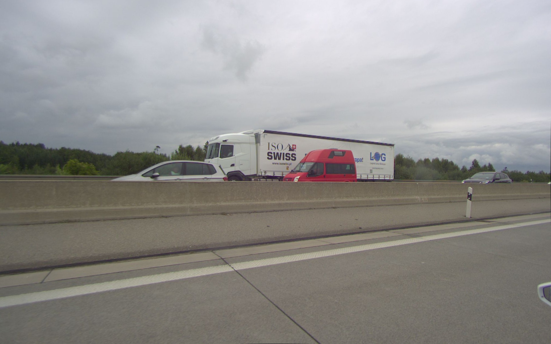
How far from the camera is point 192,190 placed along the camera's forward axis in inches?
301

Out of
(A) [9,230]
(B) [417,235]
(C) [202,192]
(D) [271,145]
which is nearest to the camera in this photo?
(A) [9,230]

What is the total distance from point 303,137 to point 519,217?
1329 centimetres

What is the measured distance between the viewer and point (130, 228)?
612 centimetres

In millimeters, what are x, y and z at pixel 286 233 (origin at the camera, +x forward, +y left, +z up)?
(6818, -211, -1371)

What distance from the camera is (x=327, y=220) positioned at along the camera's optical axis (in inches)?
321

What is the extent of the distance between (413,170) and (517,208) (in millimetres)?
63100

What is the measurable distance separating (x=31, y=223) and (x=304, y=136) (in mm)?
17114

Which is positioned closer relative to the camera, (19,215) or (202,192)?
(19,215)

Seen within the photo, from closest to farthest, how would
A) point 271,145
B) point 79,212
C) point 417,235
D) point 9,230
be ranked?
point 9,230 → point 79,212 → point 417,235 → point 271,145

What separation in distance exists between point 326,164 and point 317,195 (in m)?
9.23

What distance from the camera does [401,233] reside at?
720cm

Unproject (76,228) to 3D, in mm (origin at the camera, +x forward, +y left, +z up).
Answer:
(5796, 4123, -1083)

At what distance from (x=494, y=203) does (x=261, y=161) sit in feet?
42.7

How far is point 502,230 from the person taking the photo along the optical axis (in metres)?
7.88

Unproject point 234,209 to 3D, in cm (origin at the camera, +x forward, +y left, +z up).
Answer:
(814, 125, -98)

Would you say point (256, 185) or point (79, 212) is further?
point (256, 185)

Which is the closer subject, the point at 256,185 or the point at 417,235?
the point at 417,235

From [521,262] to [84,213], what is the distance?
8.81m

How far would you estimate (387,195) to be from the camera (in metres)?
11.4

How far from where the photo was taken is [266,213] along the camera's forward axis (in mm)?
8248

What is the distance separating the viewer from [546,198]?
1709 centimetres

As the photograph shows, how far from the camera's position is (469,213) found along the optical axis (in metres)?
11.0
